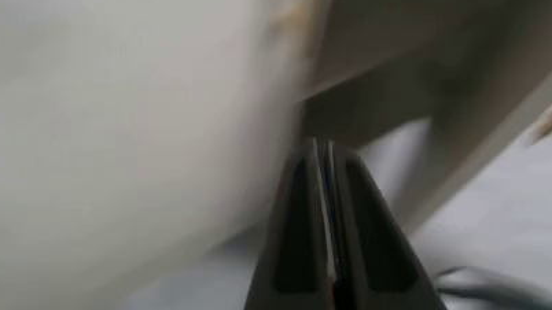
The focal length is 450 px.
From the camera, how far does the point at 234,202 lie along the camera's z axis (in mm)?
624

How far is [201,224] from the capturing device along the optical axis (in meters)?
0.616

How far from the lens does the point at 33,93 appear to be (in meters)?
0.270

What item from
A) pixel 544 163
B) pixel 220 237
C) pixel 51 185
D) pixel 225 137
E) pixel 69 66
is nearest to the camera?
pixel 69 66

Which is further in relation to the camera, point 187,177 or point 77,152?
point 187,177

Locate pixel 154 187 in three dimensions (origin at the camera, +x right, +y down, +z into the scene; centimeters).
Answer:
(-12.2, 3.3, 45.2)

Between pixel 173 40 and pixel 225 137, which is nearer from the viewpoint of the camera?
pixel 173 40

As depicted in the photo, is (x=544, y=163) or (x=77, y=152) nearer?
(x=77, y=152)

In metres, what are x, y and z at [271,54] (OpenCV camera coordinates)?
(-0.004, -0.085, 0.384)

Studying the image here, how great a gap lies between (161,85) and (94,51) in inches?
2.65

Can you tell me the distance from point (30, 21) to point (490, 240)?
94.5 cm

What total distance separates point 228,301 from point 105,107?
59.7 cm

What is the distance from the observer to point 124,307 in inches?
31.70

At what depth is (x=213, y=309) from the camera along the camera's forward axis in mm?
818

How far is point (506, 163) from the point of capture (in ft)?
3.407

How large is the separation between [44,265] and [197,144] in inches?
7.81

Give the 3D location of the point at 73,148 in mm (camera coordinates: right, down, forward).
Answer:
(-148, -4, 332)

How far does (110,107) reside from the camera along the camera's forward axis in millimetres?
321

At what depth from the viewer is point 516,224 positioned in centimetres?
95.2

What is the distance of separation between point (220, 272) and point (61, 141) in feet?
1.932

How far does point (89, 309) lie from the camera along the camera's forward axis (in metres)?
0.620

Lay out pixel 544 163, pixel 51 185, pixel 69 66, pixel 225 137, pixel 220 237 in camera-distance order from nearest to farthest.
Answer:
1. pixel 69 66
2. pixel 51 185
3. pixel 225 137
4. pixel 220 237
5. pixel 544 163

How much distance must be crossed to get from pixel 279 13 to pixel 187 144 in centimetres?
15.2
